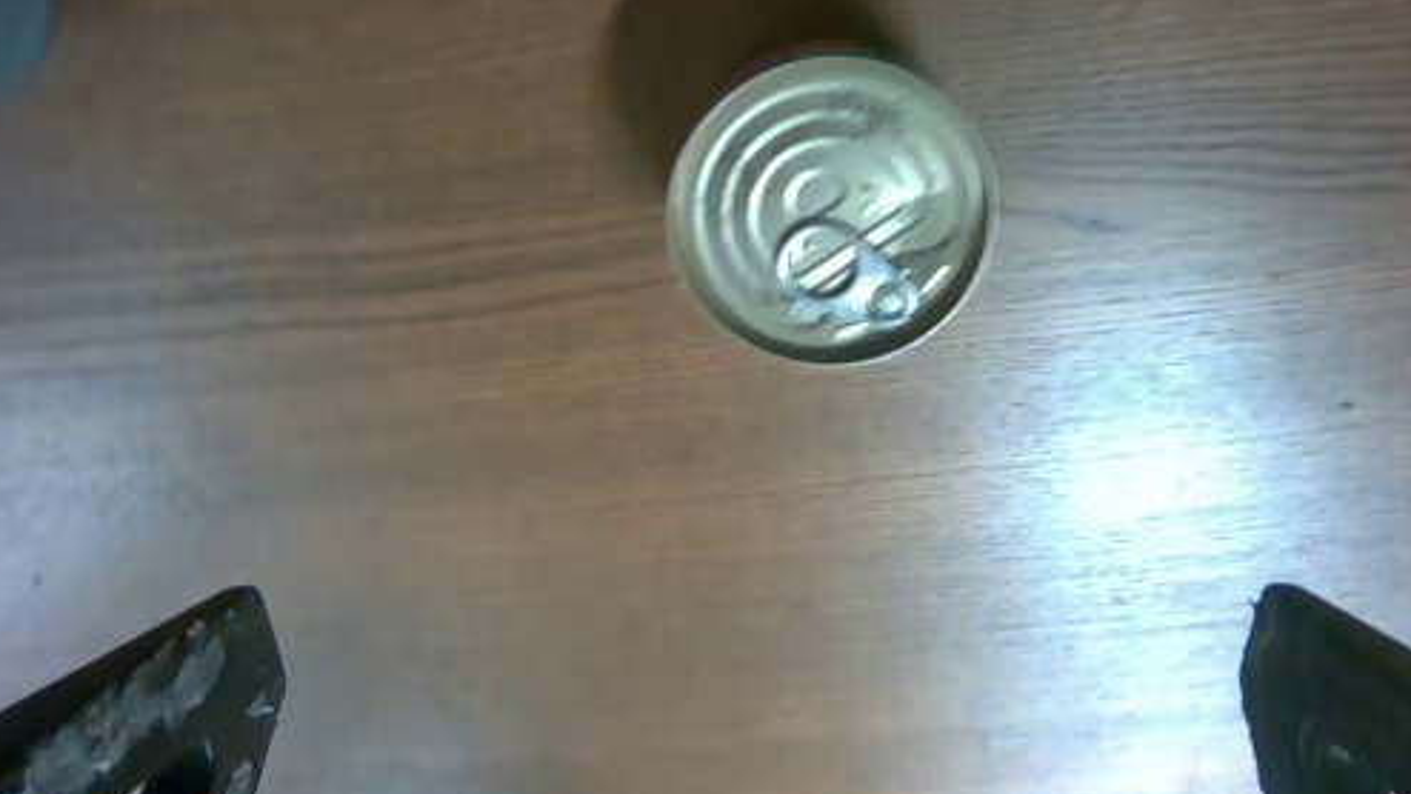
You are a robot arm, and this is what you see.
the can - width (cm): 7.4
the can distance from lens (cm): 21.5
